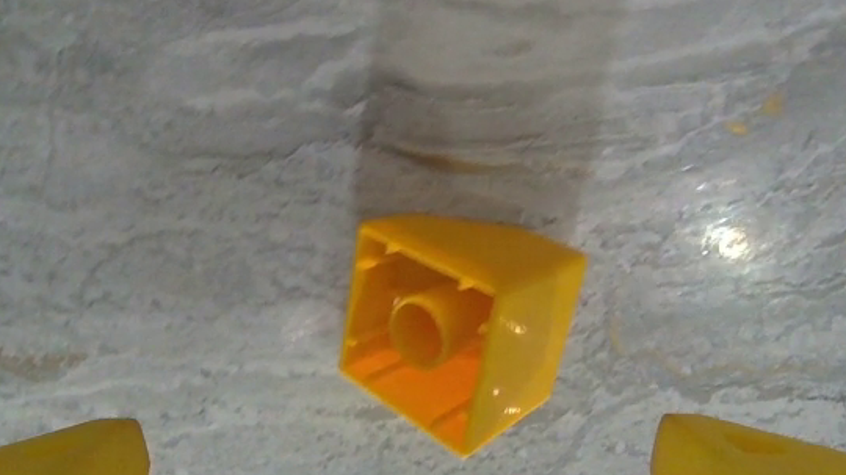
> Work out how far the orange lego at column 462, row 306 is from the camera's viewpoint. Report lengths in inches. Roughly is fine.
4 in
> More than 3 in wide: is that true of the orange lego at column 462, row 306?
no
